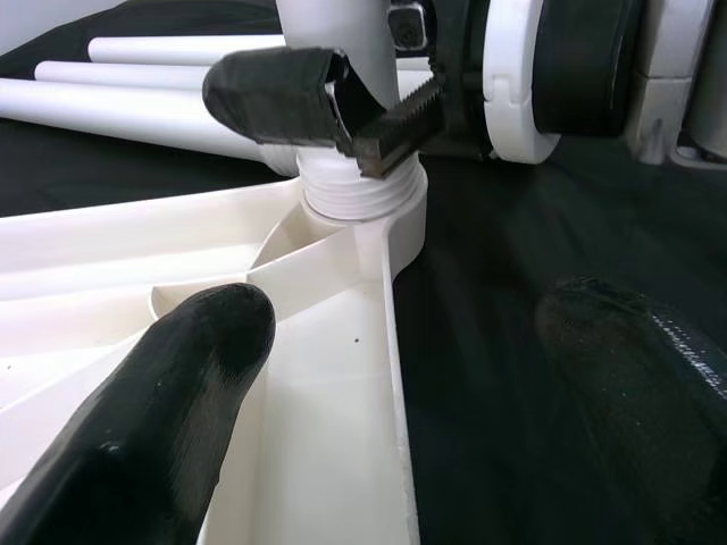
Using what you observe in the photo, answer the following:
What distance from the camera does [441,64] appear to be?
11.9 cm

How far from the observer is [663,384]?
6.5cm

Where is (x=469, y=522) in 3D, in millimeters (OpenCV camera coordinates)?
(32, 77, 142)

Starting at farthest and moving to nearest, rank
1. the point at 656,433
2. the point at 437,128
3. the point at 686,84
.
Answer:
the point at 437,128, the point at 686,84, the point at 656,433

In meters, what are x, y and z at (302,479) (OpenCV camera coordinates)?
(-0.021, 0.066, 0.148)

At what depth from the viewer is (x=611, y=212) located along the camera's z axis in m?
0.22

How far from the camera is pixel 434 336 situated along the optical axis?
19.3cm

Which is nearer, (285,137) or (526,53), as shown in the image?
(526,53)

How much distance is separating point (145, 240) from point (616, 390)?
20.2 cm

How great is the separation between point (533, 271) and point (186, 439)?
17.4 cm

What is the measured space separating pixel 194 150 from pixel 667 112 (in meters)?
0.24

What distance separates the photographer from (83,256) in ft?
0.70

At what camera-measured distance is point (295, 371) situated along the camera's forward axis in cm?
17.5

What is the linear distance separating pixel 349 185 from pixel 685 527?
136mm

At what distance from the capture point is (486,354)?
184 millimetres

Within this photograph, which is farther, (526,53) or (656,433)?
(526,53)

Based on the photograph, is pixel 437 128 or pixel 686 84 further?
pixel 437 128

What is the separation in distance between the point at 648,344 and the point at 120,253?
0.22 meters

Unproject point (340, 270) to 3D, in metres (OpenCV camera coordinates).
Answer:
(-0.012, -0.001, 0.193)

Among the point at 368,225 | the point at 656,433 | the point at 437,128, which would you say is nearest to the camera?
the point at 656,433

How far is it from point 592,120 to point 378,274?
0.340 feet

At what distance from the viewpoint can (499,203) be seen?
0.23 m

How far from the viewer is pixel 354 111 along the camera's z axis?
4.95 inches
